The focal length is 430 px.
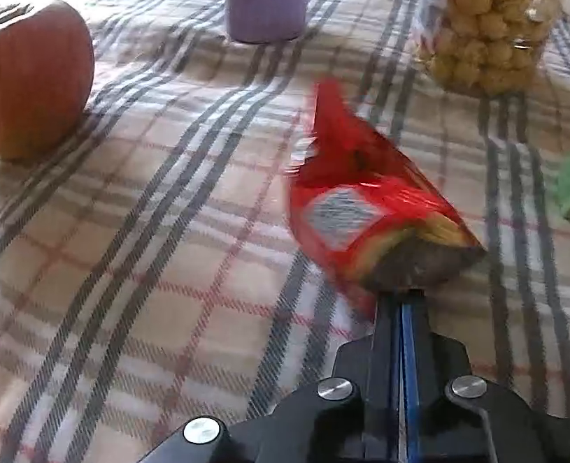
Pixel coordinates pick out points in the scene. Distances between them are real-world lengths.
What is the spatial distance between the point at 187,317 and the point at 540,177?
18.4cm

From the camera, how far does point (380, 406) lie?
79 millimetres

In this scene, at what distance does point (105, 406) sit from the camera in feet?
0.415

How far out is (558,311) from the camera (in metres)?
0.146

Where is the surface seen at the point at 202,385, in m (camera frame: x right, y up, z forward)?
(-0.028, -0.049, 0.132)

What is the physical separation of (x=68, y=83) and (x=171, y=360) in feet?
0.542

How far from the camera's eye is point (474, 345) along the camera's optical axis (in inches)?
5.50

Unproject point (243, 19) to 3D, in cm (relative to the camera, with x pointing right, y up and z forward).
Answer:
(-3.6, 14.8, 28.3)

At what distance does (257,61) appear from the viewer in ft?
0.906

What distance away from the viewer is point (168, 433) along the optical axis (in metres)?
0.121

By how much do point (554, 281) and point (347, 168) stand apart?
0.339 ft

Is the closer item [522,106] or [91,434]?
[91,434]

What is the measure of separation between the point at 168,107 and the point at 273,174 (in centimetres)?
8.9

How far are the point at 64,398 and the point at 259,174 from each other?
13.0cm

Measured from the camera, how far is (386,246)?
0.383 ft

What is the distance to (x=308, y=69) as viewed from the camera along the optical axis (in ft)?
0.875

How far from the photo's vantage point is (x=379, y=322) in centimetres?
10.7

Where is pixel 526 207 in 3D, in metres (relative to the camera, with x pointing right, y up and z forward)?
(0.115, 0.010, 0.184)

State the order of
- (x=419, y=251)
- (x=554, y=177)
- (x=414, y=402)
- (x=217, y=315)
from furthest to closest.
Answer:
(x=554, y=177), (x=217, y=315), (x=419, y=251), (x=414, y=402)

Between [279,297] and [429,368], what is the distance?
77 mm

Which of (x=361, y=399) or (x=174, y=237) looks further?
(x=174, y=237)

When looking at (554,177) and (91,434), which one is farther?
(554,177)

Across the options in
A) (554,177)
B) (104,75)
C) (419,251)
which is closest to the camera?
(419,251)
